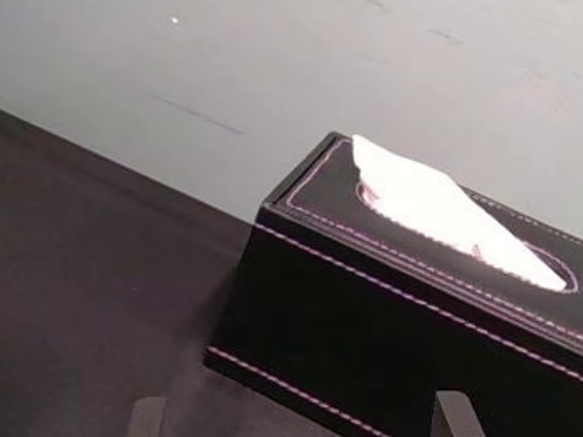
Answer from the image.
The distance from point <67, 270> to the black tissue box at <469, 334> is 0.209 m.
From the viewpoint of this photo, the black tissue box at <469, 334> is 0.272 m away.
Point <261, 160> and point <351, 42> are 0.161 m apart.
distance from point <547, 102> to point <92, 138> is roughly 0.502 m
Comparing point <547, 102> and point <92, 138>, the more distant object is point <92, 138>.
